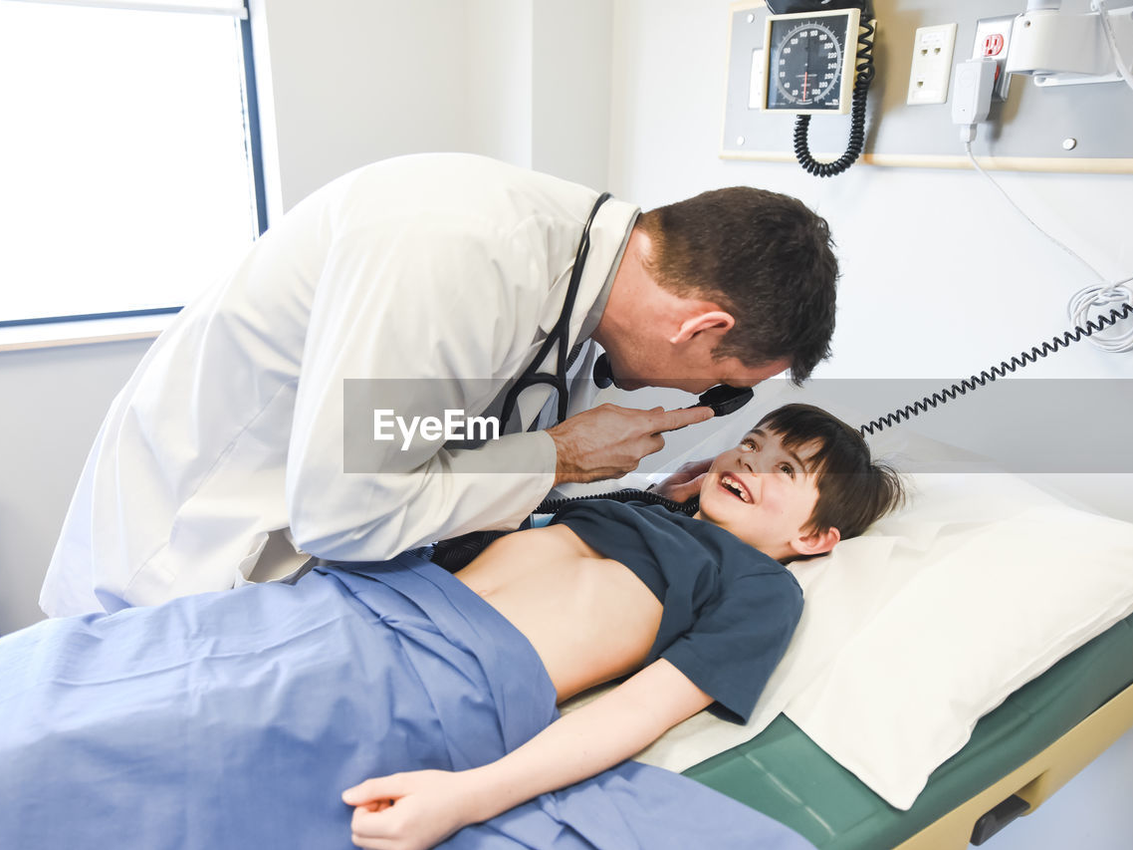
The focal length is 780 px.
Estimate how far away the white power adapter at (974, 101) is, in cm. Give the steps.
Edges: (980, 60), (964, 143)
Actual size ≈ 13.8 cm
Size in pixels = √((980 - 964)² + (143 - 60)²) = 85 px
Depth = focal length · actual size / size in pixels = 780 · 13.8 / 85 = 126.6 cm
